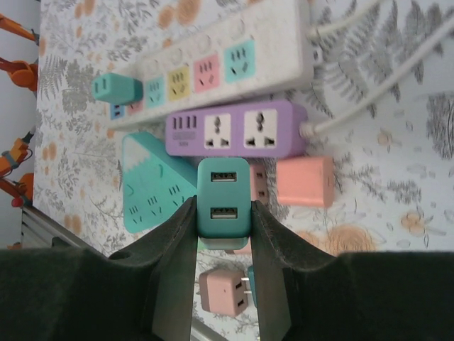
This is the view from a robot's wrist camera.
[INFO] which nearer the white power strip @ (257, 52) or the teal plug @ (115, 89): the white power strip
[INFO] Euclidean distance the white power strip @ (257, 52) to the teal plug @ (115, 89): 17.3 centimetres
